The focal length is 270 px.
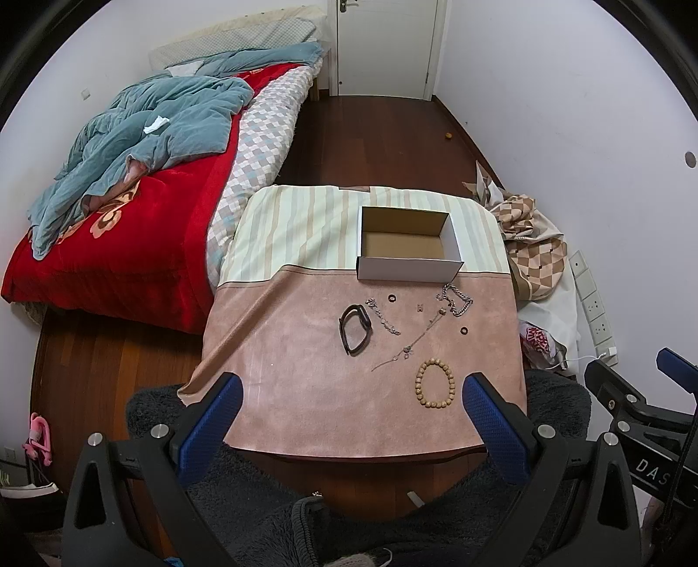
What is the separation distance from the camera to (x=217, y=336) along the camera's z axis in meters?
0.43

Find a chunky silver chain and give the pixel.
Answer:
(455,302)

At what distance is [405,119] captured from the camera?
169.9 centimetres

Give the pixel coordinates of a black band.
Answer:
(355,329)

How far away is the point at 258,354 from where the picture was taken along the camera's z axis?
1.357 feet

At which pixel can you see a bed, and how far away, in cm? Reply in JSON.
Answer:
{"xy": [144, 205], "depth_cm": 51.1}

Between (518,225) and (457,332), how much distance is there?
0.64 m

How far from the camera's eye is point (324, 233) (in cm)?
50.7

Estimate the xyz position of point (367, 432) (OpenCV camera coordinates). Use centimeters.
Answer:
(2.5, 20.4, 36.2)

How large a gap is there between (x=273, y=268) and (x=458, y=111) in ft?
6.42

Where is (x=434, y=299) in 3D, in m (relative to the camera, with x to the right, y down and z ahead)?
(0.150, 0.006, 0.468)

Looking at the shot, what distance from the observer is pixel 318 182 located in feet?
4.26

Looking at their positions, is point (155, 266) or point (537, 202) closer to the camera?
point (155, 266)

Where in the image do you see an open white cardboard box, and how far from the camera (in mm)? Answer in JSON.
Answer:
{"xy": [407, 245], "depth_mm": 523}

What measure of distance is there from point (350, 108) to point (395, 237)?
188.0 centimetres

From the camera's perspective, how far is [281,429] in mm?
360

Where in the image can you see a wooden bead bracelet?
(434,382)

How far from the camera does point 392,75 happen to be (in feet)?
5.70

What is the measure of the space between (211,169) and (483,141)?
61.07 inches

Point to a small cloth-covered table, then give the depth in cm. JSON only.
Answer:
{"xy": [306, 401], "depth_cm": 38.2}

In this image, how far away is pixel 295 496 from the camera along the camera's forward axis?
0.30m

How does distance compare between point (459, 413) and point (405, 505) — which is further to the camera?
point (405, 505)

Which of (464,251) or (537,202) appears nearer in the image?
(464,251)
